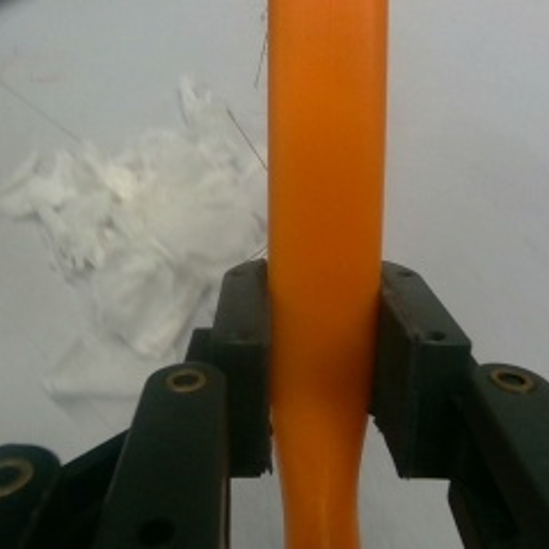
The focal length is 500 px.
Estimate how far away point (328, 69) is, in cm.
8.5
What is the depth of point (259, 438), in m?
0.08
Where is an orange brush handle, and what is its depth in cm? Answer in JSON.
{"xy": [325, 33], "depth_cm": 8.4}
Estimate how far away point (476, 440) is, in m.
0.07
